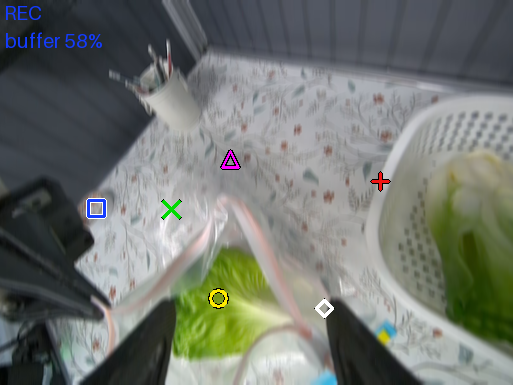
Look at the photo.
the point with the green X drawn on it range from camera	44.0 cm
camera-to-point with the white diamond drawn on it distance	23.5 cm
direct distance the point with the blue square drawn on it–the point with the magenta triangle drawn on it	33.0 cm
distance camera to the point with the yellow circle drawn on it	22.8 cm
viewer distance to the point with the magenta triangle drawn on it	44.2 cm
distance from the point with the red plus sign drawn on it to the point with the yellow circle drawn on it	21.4 cm
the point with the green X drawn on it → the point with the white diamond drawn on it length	33.3 cm
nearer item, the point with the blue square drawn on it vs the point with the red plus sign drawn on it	the point with the red plus sign drawn on it
